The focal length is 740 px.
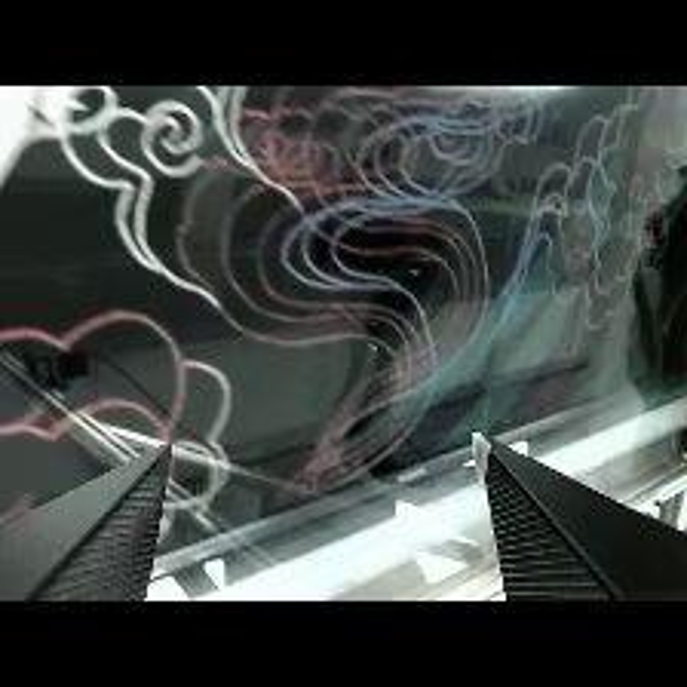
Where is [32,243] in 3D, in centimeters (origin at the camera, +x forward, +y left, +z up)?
(33.6, 13.1, 5.1)

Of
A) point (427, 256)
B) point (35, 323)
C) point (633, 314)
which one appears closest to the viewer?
point (35, 323)

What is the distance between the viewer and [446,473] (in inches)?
23.18

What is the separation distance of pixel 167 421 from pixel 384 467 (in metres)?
0.199

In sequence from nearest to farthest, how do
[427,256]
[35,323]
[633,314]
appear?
[35,323] < [427,256] < [633,314]

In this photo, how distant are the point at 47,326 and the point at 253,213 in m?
0.129

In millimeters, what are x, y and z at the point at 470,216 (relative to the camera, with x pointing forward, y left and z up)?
(537, -109, 101)

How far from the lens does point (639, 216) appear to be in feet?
2.268

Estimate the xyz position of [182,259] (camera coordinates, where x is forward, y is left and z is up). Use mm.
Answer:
(390, 73, 51)

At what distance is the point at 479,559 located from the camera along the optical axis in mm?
633

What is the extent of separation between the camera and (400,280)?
506 mm

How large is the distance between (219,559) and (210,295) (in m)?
0.163

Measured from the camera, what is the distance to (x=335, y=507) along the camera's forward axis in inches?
20.37

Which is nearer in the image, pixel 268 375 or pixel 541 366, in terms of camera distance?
pixel 268 375

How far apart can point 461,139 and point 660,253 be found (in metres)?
0.343

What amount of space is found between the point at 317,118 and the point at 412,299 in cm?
15.3

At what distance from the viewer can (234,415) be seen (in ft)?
1.451

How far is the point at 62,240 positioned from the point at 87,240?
0.012m

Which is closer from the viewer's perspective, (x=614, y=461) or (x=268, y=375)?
(x=268, y=375)

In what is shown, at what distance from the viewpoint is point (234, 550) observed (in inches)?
18.07

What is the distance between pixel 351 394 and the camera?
0.506 m

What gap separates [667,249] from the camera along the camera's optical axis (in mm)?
748
